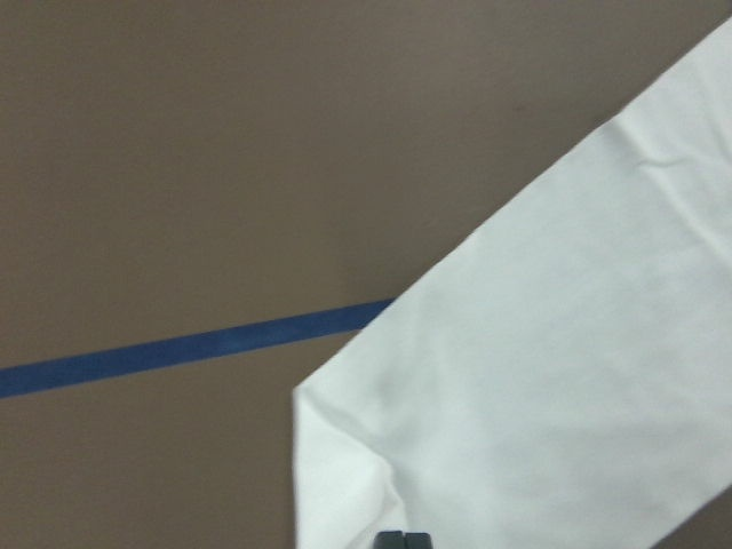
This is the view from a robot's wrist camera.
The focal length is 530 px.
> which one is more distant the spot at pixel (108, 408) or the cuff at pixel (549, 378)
The cuff at pixel (549, 378) is more distant.
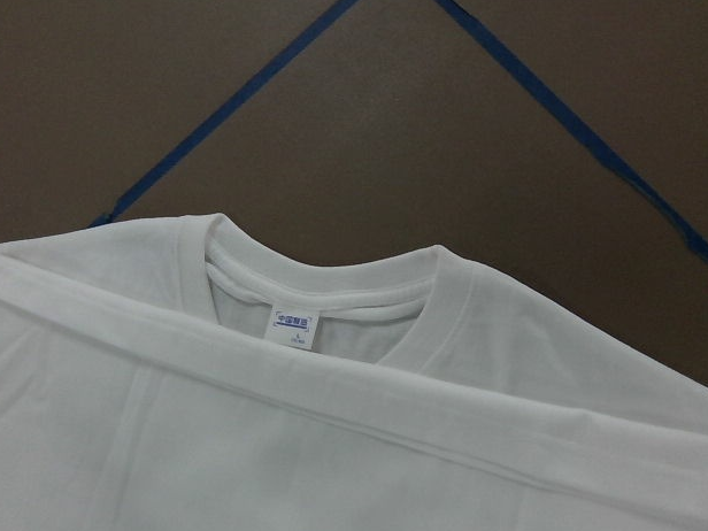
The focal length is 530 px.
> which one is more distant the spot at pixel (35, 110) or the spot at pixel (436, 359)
The spot at pixel (35, 110) is more distant.
